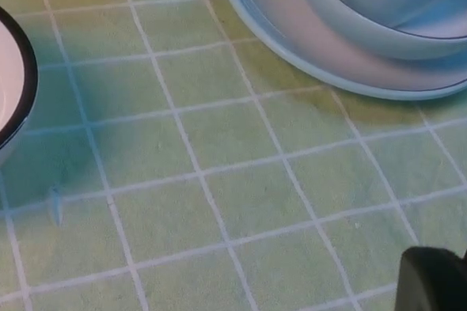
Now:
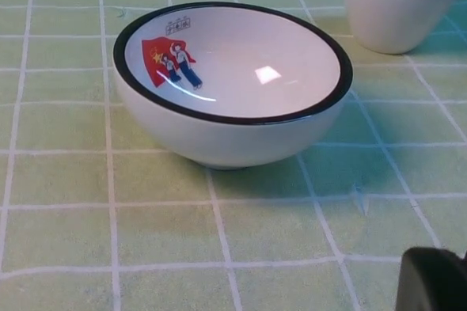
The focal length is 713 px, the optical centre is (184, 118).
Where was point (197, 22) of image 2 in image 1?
out of view
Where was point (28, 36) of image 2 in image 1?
out of view
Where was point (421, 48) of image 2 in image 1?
out of view
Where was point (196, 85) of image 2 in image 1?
out of view
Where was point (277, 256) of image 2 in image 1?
out of view
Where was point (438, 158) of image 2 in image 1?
[142, 136]
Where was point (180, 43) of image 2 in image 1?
out of view
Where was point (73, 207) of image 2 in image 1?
out of view
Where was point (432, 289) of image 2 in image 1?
on the gripper
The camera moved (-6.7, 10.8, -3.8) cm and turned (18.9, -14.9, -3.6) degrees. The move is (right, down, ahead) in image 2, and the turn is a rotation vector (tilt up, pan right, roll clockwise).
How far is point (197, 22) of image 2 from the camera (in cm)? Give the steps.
Match in image 1: out of view, so can't triangulate
Depth: about 39.2 cm
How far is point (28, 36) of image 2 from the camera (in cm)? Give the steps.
Match in image 1: out of view, so can't triangulate
Depth: about 46.6 cm
